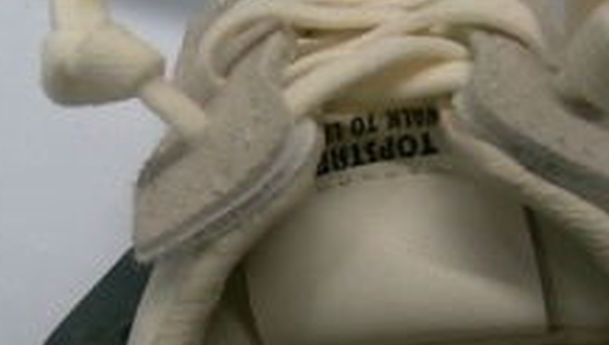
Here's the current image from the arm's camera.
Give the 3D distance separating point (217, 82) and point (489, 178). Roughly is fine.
3 centimetres
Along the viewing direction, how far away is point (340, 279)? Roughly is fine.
7 centimetres
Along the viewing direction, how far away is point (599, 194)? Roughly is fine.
6 centimetres
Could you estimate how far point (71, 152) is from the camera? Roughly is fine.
15 centimetres
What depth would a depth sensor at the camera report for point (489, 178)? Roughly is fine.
6 centimetres
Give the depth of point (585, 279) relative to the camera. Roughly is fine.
6 centimetres
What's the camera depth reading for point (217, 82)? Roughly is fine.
7 centimetres
